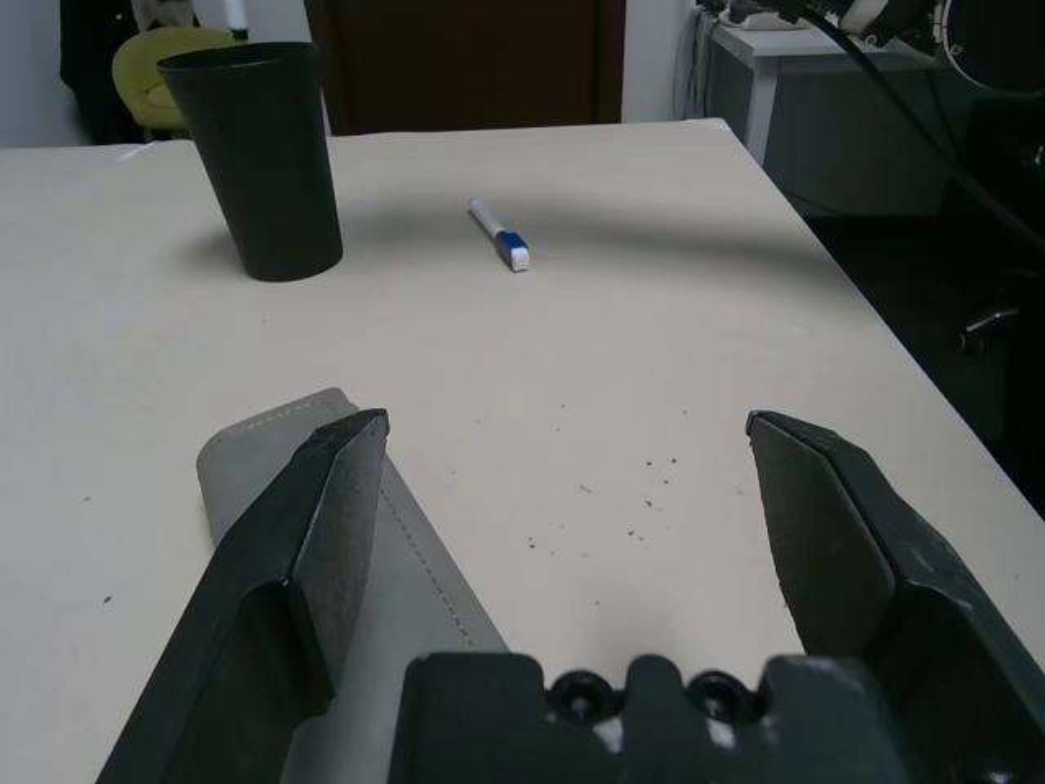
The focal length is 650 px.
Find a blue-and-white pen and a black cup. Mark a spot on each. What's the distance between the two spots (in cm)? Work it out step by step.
Blue-and-white pen: at (510, 244), depth ≈ 39.4 cm
Black cup: at (249, 98), depth ≈ 35.0 cm
Offset across the image ≈ 15.8 cm
Depth offset = 39.4 - 35.0 = 4.4 cm
Total distance = sqrt(offset across the image^2 + depth offset^2) = sqrt(15.8^2 + 4.4^2) = 16.4 cm
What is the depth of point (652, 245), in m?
0.416
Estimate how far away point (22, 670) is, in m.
0.187
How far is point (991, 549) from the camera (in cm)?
20.3
